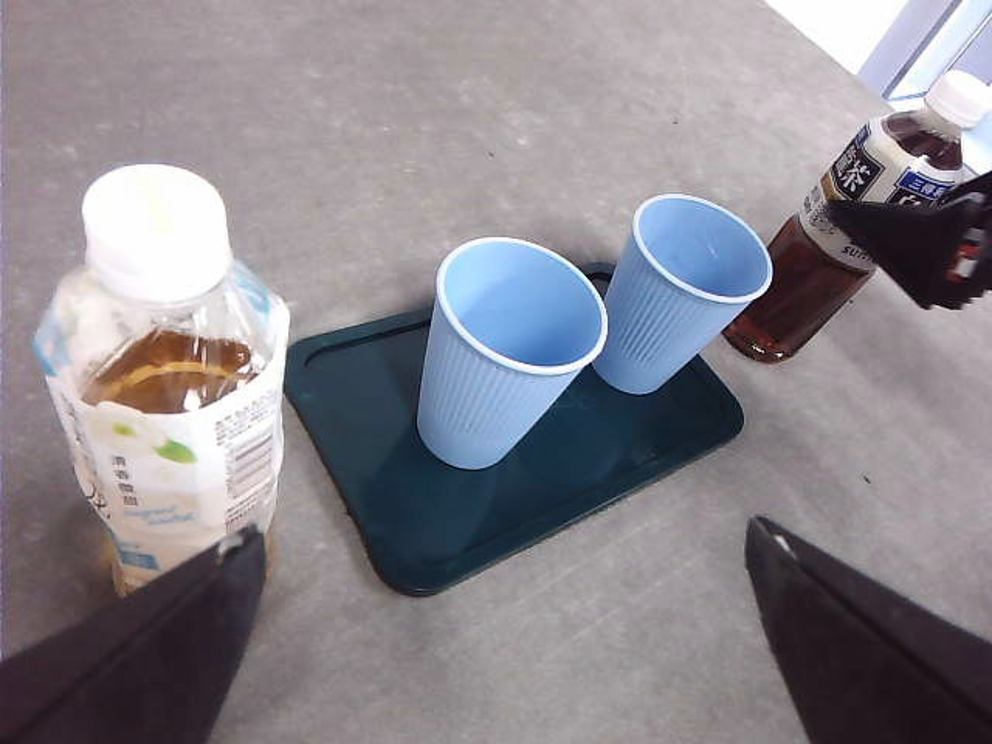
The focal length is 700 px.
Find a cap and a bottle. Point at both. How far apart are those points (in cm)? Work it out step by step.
Cap: pixel (152, 217), depth: about 16.2 cm
Bottle: pixel (160, 340), depth: about 17.7 cm
Offset in the image plane: about 2.8 cm
Depth offset = 17.7 - 16.2 = 1.5 cm
Distance = sqrt(offset in the image plane^2 + depth offset^2) = sqrt(2.8^2 + 1.5^2) = 3.2 cm
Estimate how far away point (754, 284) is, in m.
0.395
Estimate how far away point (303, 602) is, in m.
0.327
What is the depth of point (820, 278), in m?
0.452
